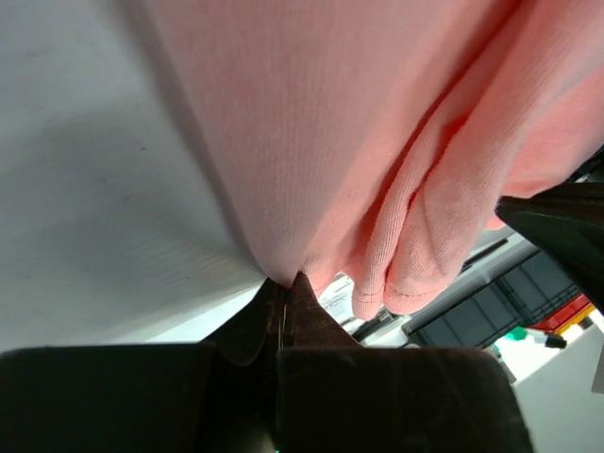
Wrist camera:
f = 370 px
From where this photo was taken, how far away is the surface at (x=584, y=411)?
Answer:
About 235.3 centimetres from the camera.
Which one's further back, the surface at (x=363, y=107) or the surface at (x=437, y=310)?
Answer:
Probably the surface at (x=437, y=310).
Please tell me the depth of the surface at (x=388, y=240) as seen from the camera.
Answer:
Depth: 11.7 centimetres.
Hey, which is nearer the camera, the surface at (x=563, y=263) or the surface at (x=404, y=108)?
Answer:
The surface at (x=404, y=108) is closer to the camera.
